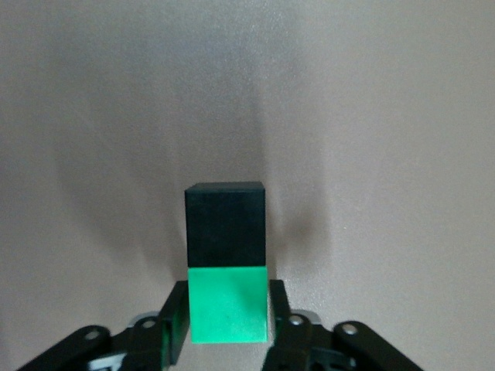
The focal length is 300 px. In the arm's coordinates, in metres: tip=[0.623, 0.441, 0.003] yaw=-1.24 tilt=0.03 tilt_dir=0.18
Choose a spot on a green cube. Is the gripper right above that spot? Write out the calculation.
Green cube: at (229, 302)
Where the gripper would land: (229, 295)
Offset right in the picture: about 0.002 m
Offset up in the picture: about 0.012 m (measured parallel to the ground, though from here the point appears below the landing spot)
Picture right, in the arm's axes = (cos(yaw), sin(yaw)) = (cos(-1.24), sin(-1.24)) = (0.325, -0.946)
Picture up, in the arm's axes = (-sin(yaw), cos(yaw)) = (0.946, 0.325)
Move = offset right * picture right + offset up * picture up = 0.002 * (0.325, -0.946) + 0.012 * (0.946, 0.325) = (0.012, 0.002) m
Goal = tip + move = (0.623, 0.441) + (0.012, 0.002) = (0.635, 0.443) m
Distance to move = sqrt(0.012^2 + 0.002^2) = 0.012 m
Lined up (within 0.02 m)? 0.012 < 0.02, so yes
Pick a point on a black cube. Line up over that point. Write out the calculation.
Black cube: at (226, 223)
Where the gripper would land: (229, 295)
Offset right in the picture: about 0.001 m
Offset up in the picture: about 0.047 m
Picture right, in the arm's axes = (cos(yaw), sin(yaw)) = (cos(-1.24), sin(-1.24)) = (0.325, -0.946)
Picture up, in the arm's axes = (-sin(yaw), cos(yaw)) = (0.946, 0.325)
Move = offset right * picture right + offset up * picture up = 0.001 * (0.325, -0.946) + 0.047 * (0.946, 0.325) = (0.045, 0.014) m
Goal = tip + move = (0.623, 0.441) + (0.045, 0.014) = (0.668, 0.455) m
Distance to move = sqrt(0.045^2 + 0.014^2) = 0.047 m
Lined up already (within 0.02 m)? 0.047 >= 0.02, so no
